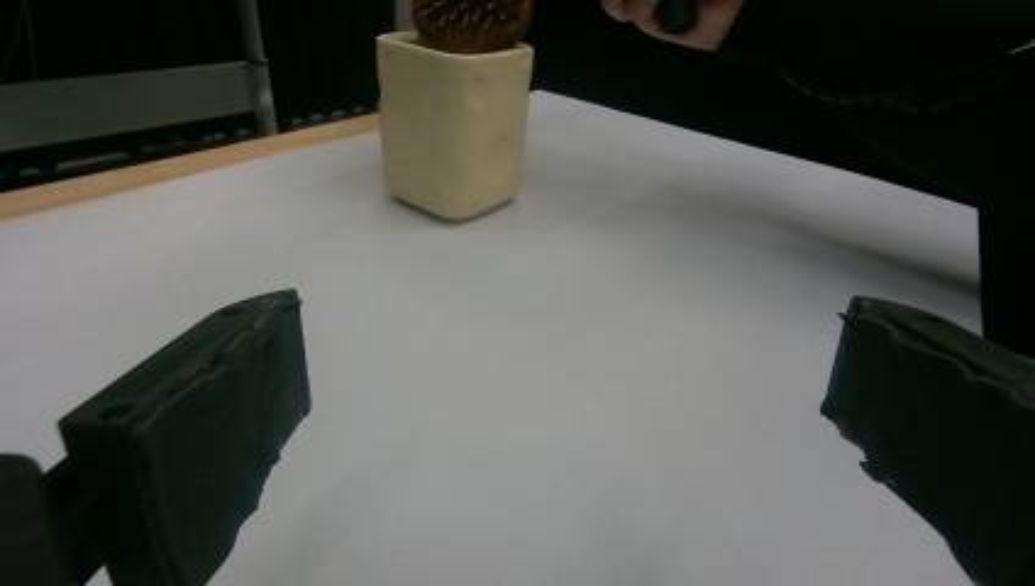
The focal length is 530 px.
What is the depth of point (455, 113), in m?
0.324
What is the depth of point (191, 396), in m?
0.061
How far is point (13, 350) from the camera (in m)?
0.233
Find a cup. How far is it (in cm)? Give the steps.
Position in the image: (455, 120)
Endpoints: (440, 218), (454, 55)
Apparent size = sqrt((454 - 440)**2 + (218 - 55)**2) = 164 px
True size ~ 10.5 cm
Distance from the camera = focal length * true size / apparent size = 530 * 10.5 / 164 = 33.9 cm
